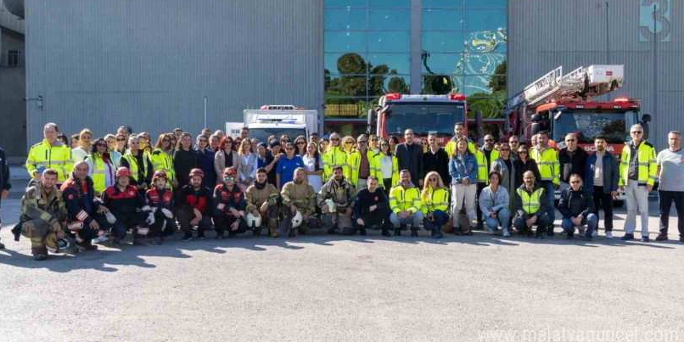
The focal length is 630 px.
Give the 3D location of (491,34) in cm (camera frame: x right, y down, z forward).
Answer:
(719, -656, 3020)

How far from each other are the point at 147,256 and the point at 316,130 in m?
11.3

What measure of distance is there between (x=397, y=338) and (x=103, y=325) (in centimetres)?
255

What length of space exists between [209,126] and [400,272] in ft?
78.1

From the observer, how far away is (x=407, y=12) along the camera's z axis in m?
30.1

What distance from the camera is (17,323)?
5.43 meters

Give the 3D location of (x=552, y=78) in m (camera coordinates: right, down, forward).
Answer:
(5.56, -2.44, 16.63)

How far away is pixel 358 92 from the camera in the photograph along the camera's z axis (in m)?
30.5

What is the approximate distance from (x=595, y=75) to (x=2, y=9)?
1585 inches

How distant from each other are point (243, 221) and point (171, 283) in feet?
11.6

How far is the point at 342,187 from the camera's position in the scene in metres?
11.3

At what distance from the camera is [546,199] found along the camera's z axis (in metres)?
11.0

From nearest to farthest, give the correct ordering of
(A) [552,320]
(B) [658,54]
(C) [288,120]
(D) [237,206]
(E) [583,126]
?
(A) [552,320] → (D) [237,206] → (E) [583,126] → (C) [288,120] → (B) [658,54]

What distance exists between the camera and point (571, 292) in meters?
6.61

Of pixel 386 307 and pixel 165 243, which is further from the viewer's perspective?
pixel 165 243

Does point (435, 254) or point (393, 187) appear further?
point (393, 187)

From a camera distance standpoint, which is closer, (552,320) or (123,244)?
(552,320)

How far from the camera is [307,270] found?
25.4 feet

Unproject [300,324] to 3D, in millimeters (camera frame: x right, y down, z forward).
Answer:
(-360, 1343, 5455)

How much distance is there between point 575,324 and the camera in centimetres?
547

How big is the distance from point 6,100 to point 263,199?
120 feet

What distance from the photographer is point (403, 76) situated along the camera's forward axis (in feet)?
99.7

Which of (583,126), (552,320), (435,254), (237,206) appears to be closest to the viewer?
(552,320)
